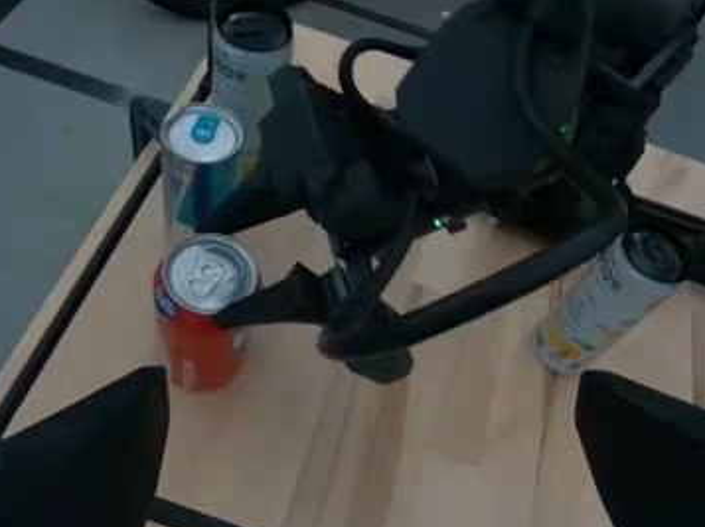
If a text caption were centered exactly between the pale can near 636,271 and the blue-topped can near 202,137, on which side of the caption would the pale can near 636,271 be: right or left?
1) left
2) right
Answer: 2
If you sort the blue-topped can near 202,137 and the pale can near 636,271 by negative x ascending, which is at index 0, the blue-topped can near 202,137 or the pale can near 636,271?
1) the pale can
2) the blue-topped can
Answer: 1
